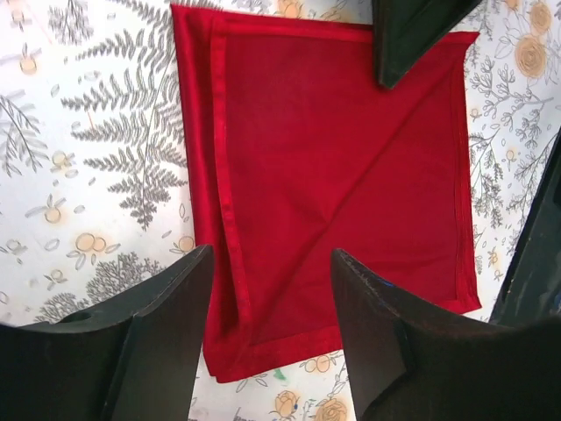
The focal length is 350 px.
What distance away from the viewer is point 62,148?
203 millimetres

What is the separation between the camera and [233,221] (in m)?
0.231

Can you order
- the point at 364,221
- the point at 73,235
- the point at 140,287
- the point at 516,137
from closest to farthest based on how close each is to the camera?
the point at 140,287, the point at 73,235, the point at 364,221, the point at 516,137

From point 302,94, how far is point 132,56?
0.115 meters

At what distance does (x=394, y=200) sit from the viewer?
0.890ft

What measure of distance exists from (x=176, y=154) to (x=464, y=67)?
0.254 m

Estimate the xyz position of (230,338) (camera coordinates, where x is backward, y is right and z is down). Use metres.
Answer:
(-0.230, -0.029, 0.084)

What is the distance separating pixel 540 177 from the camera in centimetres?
32.4

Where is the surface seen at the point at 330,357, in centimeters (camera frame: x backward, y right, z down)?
(-25.8, 4.3, 10.8)

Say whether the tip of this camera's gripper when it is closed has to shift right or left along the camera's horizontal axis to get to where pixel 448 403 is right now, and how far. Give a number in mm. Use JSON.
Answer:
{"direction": "right", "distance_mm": 30}

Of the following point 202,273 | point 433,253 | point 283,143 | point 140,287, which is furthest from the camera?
point 433,253

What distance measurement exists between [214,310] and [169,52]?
0.171 metres

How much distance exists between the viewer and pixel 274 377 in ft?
0.801

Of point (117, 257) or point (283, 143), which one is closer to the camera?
point (117, 257)

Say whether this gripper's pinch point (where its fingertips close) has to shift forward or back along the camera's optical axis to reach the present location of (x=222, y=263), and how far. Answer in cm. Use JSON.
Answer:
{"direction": "forward", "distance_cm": 7.9}

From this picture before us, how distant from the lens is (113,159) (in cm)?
21.2

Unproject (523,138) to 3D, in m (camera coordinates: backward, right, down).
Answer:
(-0.317, 0.234, -0.070)

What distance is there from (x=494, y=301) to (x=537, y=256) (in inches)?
2.62

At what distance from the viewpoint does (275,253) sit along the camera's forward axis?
9.47 inches

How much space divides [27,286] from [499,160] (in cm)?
37.6

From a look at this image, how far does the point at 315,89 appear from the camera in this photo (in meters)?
0.250

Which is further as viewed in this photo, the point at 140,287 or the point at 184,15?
the point at 184,15

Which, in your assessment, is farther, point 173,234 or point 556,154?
point 556,154

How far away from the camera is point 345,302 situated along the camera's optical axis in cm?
11.7

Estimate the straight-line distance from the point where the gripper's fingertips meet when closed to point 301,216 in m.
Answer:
0.101

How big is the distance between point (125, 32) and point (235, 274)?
0.556ft

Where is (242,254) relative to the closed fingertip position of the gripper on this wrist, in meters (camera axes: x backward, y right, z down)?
(-0.084, -0.020, 0.010)
